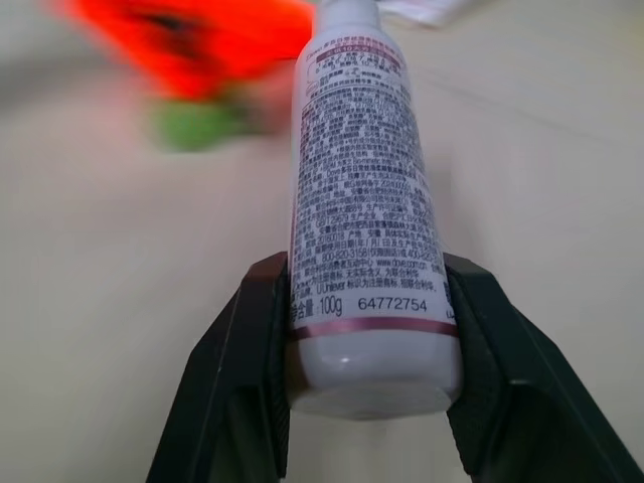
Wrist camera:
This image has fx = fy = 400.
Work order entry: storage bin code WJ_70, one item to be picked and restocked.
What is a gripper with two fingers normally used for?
It is normally used to grasp, hold and move objects.

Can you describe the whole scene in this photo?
A white container covered in small printed Chinese text is held between two dark gripper fingers above a pale surface. In the blurred background there is a bright orange-red object with something green beside it.

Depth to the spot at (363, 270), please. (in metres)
0.067 meters.

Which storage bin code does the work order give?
The work order gives the storage bin code WJ_70.

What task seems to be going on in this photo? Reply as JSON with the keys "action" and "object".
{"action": "grasping", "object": "white container with printed label"}

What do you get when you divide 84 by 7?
Twelve

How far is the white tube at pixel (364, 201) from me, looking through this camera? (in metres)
0.073 meters.

